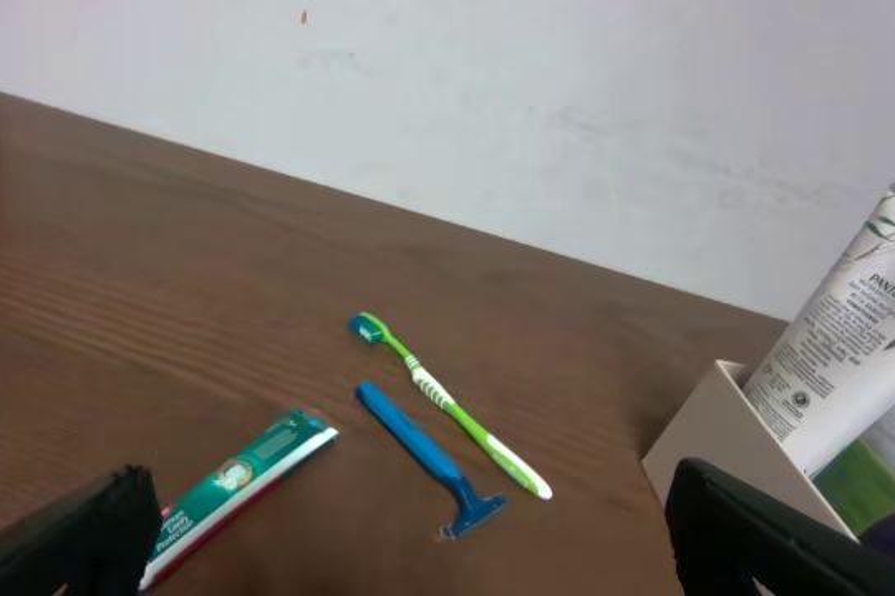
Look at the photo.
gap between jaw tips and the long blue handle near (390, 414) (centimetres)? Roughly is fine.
23 cm.
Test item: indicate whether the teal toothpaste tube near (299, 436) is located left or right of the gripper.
Left.
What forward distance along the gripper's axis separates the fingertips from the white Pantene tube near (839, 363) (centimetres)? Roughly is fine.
14 cm.
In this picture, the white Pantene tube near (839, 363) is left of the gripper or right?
Right.
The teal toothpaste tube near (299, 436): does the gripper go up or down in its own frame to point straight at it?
Down.
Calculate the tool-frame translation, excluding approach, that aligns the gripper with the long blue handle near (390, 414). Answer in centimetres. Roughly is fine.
Left by 1 cm, down by 13 cm.
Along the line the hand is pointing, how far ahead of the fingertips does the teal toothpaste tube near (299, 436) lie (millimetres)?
161 mm.
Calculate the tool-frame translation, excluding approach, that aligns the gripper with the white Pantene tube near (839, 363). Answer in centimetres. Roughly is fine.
Right by 21 cm, down by 7 cm.
